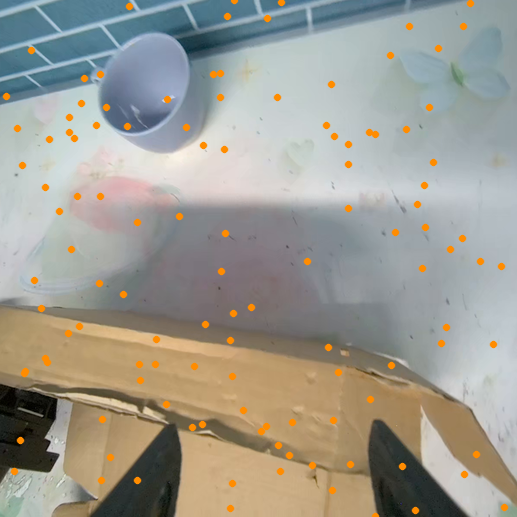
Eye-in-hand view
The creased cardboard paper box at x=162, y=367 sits 10.6 cm from the gripper's fingertips.
